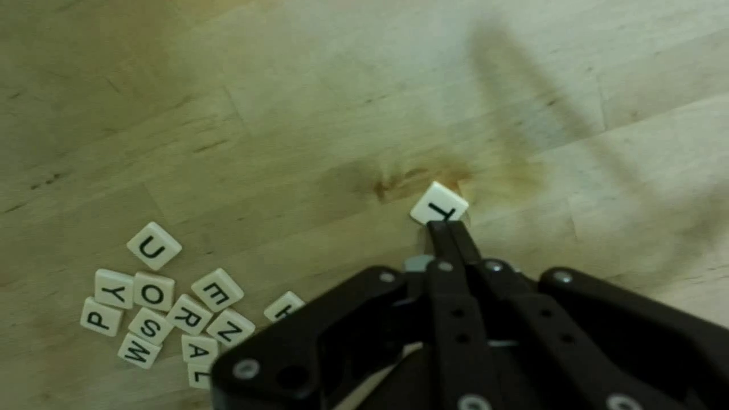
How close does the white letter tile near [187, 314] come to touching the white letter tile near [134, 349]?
approximately 1.9 cm
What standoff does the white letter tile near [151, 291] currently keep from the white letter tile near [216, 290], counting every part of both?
approximately 1.0 cm
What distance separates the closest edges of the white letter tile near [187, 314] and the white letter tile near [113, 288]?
approximately 1.7 cm
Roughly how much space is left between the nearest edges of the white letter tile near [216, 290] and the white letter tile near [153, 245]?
approximately 1.6 cm
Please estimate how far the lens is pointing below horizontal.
approximately 65 deg
